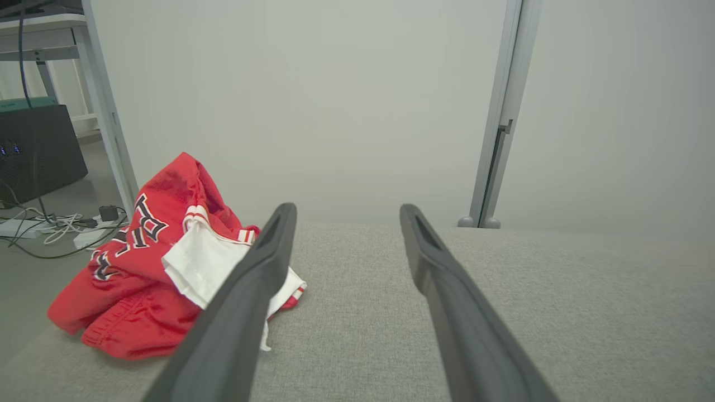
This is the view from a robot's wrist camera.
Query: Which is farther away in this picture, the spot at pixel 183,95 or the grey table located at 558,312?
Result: spot at pixel 183,95
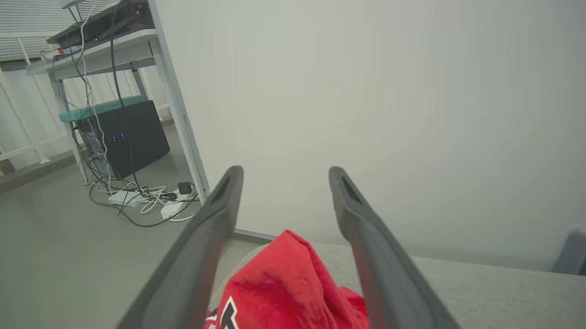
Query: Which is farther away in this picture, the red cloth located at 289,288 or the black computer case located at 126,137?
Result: black computer case
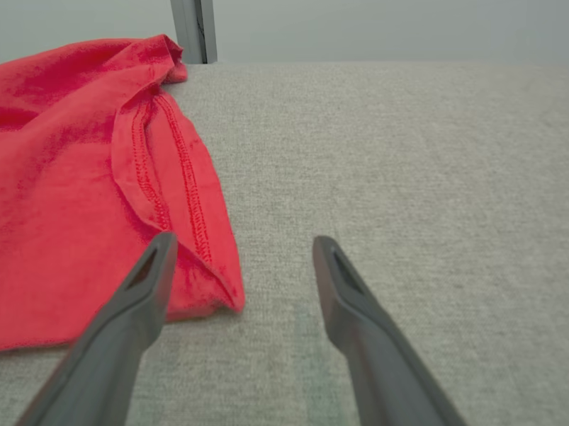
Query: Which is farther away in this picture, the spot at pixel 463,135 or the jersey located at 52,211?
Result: spot at pixel 463,135
